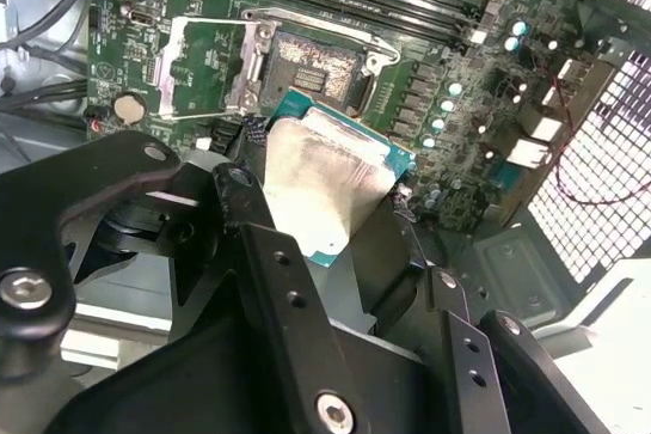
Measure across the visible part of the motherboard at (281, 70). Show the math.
True size ≈ 31.0 cm
Edges: (90, 64), (580, 81)
Apparent size = √((580 − 90)² + (81 − 64)²) = 490 px
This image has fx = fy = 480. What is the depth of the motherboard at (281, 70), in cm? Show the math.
Distance = focal length × true size / apparent size = 480 × 31.0 / 490 = 30.4 cm
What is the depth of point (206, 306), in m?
0.096
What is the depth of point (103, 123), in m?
0.333
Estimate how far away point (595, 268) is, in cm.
25.2
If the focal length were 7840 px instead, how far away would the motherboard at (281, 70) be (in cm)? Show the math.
Distance = focal length × true size / apparent size = 7840 × 31.0 / 490 = 496.0 cm
